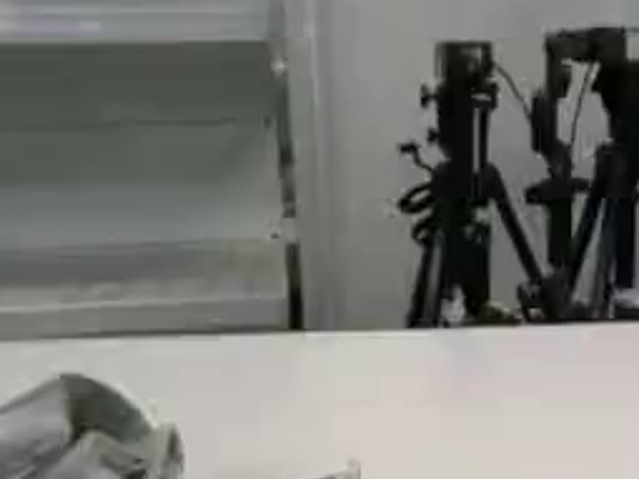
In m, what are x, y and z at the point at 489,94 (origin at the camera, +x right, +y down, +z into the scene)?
(0.230, -0.196, 1.119)

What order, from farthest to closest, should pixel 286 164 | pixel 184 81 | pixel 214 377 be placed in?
1. pixel 184 81
2. pixel 286 164
3. pixel 214 377

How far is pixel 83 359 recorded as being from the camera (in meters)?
0.730

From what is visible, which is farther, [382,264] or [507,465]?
[382,264]

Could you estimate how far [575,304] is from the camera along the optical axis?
4.022 ft

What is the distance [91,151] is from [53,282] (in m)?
0.271

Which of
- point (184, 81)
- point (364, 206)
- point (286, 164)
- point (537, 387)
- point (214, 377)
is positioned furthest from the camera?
point (364, 206)

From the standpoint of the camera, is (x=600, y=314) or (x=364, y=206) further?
(x=364, y=206)

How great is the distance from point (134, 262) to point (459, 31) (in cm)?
75.2

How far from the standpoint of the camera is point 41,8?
1154 millimetres

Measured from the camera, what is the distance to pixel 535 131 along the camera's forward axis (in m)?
1.220

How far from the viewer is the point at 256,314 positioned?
1140mm

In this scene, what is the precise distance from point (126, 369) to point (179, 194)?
2.734 ft

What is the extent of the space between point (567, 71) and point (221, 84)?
582 millimetres

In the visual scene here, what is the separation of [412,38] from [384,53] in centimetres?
6.1

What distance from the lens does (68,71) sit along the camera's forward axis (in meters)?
1.487

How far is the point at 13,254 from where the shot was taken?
151.1cm

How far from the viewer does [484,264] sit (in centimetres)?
113.5

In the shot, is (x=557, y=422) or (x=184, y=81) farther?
(x=184, y=81)

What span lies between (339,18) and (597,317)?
0.766 metres

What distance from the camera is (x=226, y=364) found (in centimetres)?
68.6

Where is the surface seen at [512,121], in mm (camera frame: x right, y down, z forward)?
(384, -236, 1642)

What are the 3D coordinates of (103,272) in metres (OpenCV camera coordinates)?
(-0.313, 0.053, 1.353)
